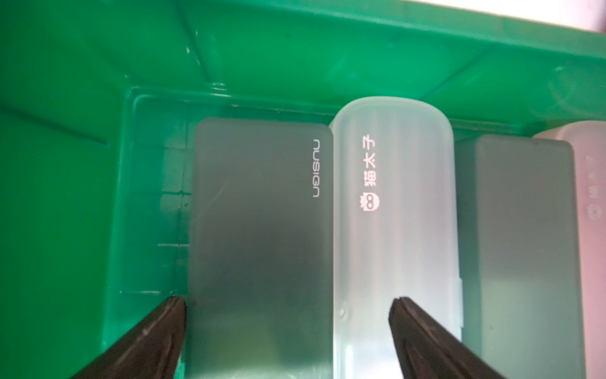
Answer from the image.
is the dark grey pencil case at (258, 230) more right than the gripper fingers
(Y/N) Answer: N
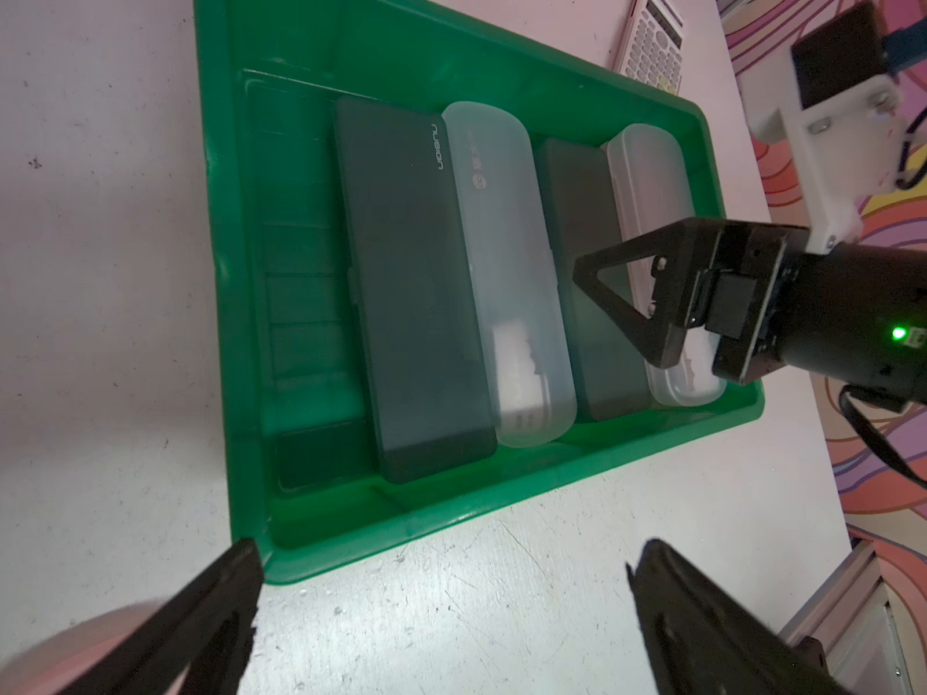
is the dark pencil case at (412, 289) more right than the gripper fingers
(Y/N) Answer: N
